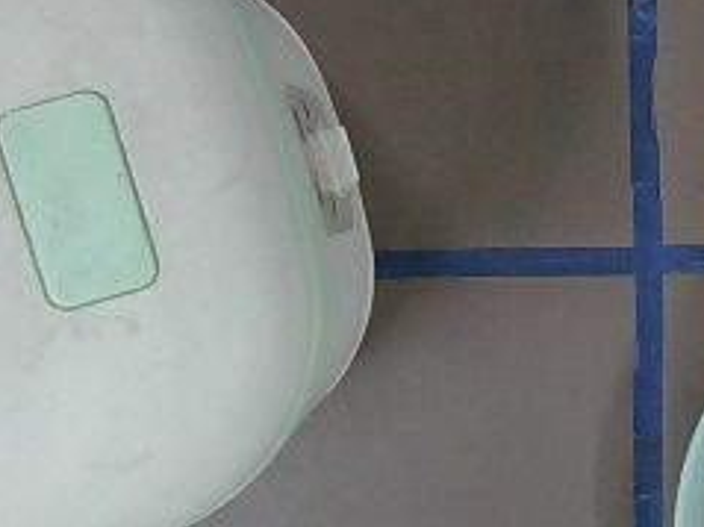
**To put the small mint-green button @ 60,145 at the image centre by turning the camera, should the camera turn right or left?
(A) left
(B) right**
(A)

**If I poke the small mint-green button @ 60,145 on its left side, will it slide toward the centre of the photo?
(A) no
(B) yes**
(B)

